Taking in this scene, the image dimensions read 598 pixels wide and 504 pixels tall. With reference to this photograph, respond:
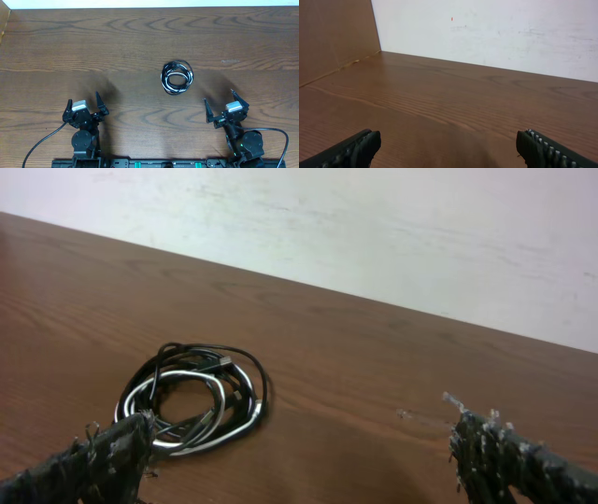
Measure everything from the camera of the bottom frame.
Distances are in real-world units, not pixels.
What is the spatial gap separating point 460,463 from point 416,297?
540 millimetres

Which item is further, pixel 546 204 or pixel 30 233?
pixel 30 233

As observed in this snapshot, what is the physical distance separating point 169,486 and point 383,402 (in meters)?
0.240

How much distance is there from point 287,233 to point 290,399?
0.378m

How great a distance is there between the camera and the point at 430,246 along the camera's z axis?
1.750 feet

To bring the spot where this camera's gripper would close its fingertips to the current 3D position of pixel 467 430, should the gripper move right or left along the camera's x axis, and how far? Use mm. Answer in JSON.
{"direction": "right", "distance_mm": 49}

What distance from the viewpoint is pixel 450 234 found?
51.7cm

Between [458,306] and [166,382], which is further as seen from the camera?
[458,306]

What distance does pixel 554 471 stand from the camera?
0.199 feet

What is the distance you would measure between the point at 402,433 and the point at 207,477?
7.92 inches

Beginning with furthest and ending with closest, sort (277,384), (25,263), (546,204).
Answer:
(25,263) > (546,204) > (277,384)

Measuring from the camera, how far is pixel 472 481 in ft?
0.268

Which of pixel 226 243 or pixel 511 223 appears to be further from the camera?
pixel 226 243

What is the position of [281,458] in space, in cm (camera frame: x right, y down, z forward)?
(-1.4, 11.4, 27.8)

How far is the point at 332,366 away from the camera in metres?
0.405

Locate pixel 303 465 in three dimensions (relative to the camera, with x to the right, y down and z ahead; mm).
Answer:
(7, 119, 275)

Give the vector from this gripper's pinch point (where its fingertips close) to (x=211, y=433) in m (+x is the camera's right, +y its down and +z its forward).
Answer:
(-0.075, 0.053, 0.175)

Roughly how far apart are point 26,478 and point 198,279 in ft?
1.850

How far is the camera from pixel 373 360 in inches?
16.91

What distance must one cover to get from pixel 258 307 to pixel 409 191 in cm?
32.1

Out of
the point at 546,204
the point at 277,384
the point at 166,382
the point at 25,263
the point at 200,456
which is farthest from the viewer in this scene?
the point at 25,263

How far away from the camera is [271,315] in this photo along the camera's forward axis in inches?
20.04

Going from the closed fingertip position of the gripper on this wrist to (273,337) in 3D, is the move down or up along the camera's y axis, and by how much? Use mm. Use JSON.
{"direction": "up", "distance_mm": 29}

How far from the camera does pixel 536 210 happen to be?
0.465 m

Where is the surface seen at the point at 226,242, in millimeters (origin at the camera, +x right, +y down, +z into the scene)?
(-150, -199, 652)

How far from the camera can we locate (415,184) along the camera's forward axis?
1.636 ft

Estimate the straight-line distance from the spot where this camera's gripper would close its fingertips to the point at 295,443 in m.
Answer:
0.212
